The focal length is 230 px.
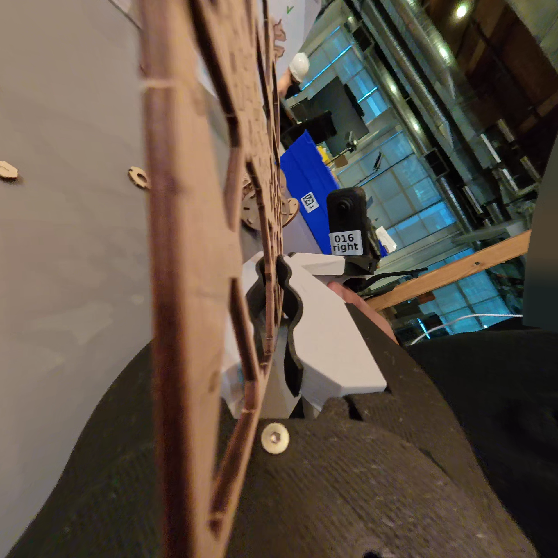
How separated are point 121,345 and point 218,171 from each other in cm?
24.1

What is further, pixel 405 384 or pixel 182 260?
pixel 405 384

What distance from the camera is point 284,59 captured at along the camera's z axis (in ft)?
0.959

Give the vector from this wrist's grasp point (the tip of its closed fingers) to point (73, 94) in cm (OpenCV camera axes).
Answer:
(-13.5, -10.7, 0.1)

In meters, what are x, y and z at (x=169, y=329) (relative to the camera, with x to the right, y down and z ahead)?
(-0.015, 0.007, 0.033)

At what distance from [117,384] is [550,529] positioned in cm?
22.5

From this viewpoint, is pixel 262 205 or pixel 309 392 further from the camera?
pixel 262 205

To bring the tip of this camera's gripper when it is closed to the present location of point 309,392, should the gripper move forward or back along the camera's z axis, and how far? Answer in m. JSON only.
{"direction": "back", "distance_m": 0.080}

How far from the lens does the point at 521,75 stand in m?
2.904

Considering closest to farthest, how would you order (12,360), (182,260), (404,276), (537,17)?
(182,260)
(12,360)
(537,17)
(404,276)

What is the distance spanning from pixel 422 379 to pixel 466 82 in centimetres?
560.5

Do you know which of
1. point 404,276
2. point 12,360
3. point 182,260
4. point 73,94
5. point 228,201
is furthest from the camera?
point 404,276

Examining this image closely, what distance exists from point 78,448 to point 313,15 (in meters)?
0.417

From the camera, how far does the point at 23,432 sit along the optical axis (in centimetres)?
7.4

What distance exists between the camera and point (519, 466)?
0.508 feet

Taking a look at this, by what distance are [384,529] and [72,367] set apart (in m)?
0.112

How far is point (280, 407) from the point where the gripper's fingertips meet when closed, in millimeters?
120

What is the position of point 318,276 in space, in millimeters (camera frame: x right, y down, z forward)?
(32, -2, 189)

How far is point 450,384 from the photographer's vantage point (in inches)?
9.71

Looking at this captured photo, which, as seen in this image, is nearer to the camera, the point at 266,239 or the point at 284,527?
the point at 284,527

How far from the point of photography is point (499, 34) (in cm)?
289.2

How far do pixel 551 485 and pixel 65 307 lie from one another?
27.7cm

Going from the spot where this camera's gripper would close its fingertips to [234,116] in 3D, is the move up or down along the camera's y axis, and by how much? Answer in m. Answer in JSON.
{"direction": "up", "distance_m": 0.024}

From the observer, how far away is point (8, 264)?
89 millimetres

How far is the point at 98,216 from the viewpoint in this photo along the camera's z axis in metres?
0.129

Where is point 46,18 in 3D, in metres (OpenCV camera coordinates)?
(-0.163, -0.182, 0.164)

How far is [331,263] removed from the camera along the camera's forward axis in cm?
18.6
